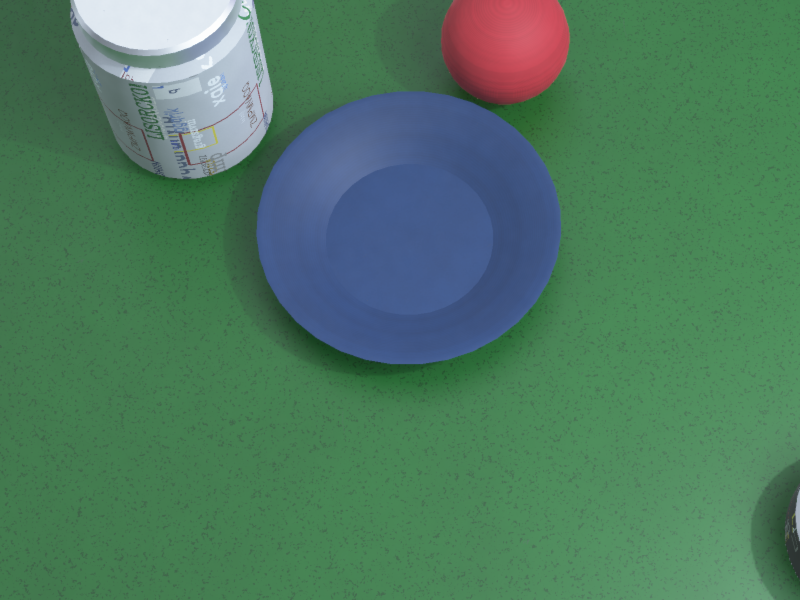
Taking depth into account, what's the distance between the spot at 199,19 and the spot at 321,64? Roughly is fine.
=> 0.14 m
Taking depth into account, what's the distance between the plate at 408,227 and the ball at 505,47? Roughly is fine.
=> 0.10 m
Taking depth into account, what's the distance between the spot at 776,365 and the spot at 141,489? Roughly is fine.
=> 0.32 m
Taking depth into account, what's the distance between the spot at 96,105 and the spot at 519,553? Roughly is fine.
=> 0.33 m
Tell me the distance from the viewpoint to the plate at 408,227. Roughly is fine.
=> 0.82 m
